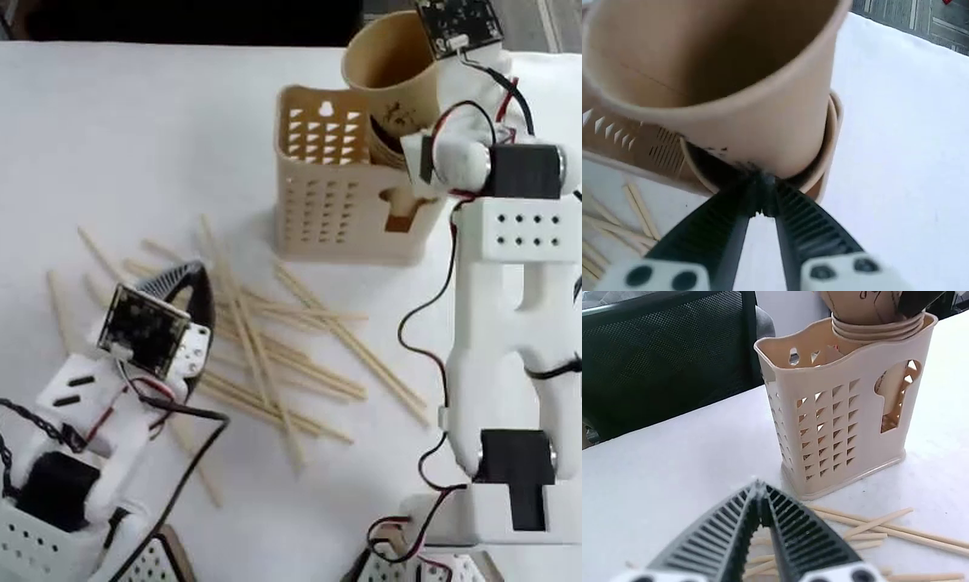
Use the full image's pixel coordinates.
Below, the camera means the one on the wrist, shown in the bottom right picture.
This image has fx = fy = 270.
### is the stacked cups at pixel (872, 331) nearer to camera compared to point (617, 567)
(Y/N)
Y.

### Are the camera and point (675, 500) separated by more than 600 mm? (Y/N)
N.

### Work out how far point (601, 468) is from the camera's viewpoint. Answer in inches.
Point (601, 468) sits about 13.6 in away.

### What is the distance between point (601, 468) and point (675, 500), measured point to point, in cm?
About 12.6 cm.

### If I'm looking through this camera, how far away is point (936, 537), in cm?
22.7 cm.

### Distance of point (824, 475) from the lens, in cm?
About 27.3 cm from the camera.

